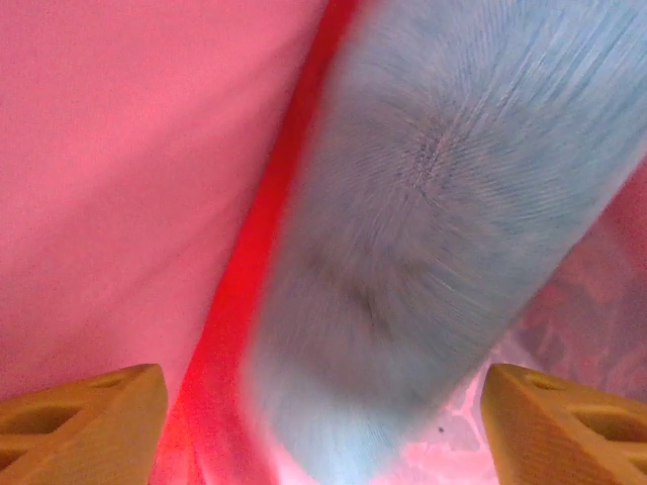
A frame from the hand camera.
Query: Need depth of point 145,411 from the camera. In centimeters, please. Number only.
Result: 8.5
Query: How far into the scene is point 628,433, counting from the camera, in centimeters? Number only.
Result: 6.9
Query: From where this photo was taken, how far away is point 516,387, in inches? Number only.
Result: 3.1
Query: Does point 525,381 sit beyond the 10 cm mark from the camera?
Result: no
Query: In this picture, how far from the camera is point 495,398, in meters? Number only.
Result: 0.087
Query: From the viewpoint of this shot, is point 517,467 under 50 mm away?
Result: no
